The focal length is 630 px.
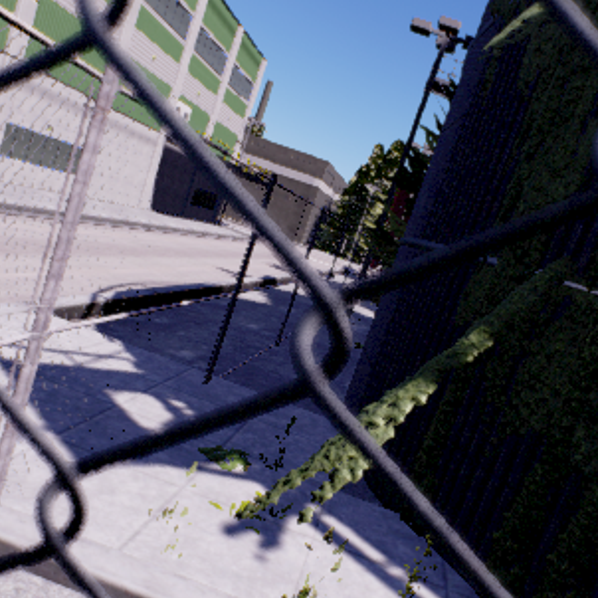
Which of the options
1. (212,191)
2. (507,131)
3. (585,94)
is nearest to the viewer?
(585,94)

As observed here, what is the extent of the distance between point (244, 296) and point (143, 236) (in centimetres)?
806

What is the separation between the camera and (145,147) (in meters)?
41.7

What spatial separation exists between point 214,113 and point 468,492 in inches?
1893

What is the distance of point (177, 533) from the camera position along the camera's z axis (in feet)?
15.9

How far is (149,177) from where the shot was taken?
43.2 m

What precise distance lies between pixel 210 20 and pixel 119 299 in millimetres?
37243

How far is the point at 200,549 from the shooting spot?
471cm

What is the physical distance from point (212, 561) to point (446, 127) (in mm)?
7064

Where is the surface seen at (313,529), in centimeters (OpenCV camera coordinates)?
(15, 208, 558)

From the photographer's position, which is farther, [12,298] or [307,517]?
[12,298]

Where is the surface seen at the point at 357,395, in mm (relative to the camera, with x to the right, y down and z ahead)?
(870, 1416, 9092)

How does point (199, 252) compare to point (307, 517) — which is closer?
point (307, 517)

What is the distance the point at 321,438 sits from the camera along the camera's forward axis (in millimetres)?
8159

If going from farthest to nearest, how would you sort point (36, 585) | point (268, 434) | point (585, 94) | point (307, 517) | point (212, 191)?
point (212, 191)
point (268, 434)
point (585, 94)
point (307, 517)
point (36, 585)

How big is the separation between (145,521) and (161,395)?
10.0 feet

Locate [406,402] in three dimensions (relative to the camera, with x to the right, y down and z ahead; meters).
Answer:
(0.88, 0.84, 4.99)

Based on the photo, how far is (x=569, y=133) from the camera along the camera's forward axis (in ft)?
18.6

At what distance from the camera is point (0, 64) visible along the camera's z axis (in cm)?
2708

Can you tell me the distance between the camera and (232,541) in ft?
16.3

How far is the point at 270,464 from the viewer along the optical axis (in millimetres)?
6761

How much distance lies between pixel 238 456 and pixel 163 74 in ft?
126

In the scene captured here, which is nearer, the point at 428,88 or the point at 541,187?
the point at 541,187
